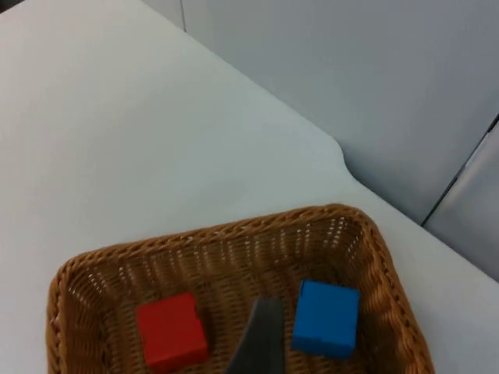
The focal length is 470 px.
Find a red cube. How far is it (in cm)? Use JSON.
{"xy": [170, 331], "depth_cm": 38.8}
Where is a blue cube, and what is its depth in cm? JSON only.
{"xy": [327, 319], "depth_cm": 39.3}
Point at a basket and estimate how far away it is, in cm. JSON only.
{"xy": [235, 229], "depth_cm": 43.1}
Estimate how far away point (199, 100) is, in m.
0.591
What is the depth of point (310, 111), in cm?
56.1
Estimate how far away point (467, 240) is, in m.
0.514
